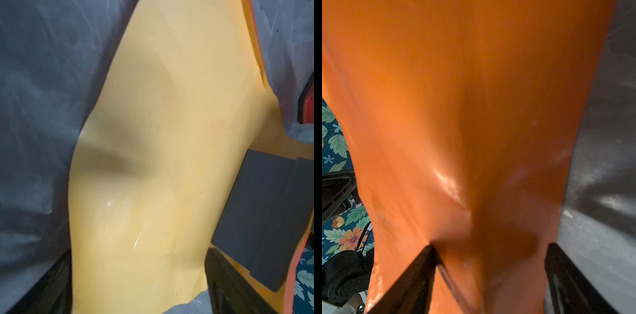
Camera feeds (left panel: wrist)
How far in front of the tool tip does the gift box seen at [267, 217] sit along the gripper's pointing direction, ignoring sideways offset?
8.2 cm
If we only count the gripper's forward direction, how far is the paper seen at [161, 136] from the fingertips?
5.2 cm
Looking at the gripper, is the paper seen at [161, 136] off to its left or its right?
right
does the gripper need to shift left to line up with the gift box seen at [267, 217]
no
